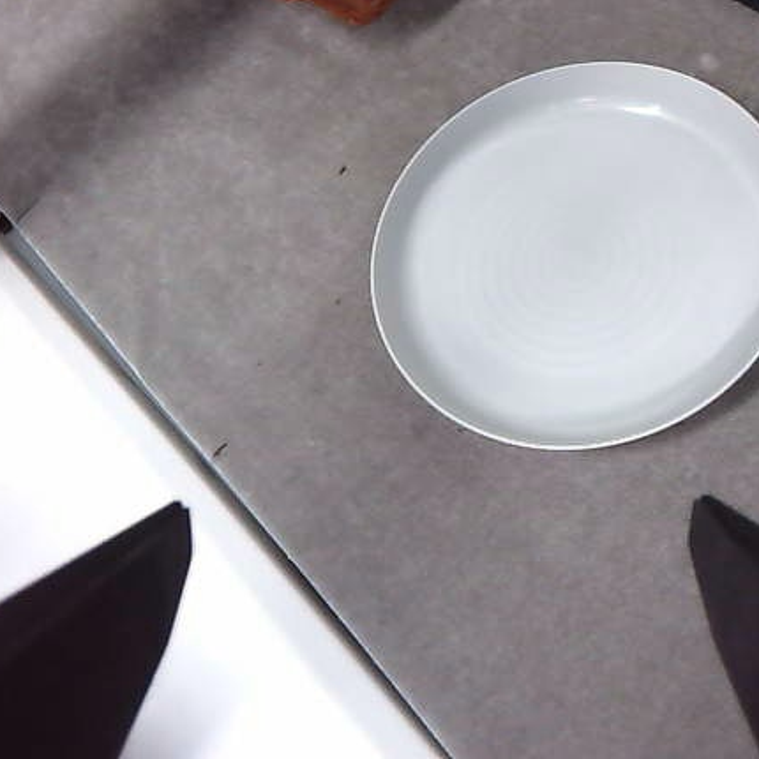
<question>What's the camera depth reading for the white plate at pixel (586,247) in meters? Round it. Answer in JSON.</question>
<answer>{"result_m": 0.36}</answer>
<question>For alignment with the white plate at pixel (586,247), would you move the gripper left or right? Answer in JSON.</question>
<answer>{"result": "right"}</answer>
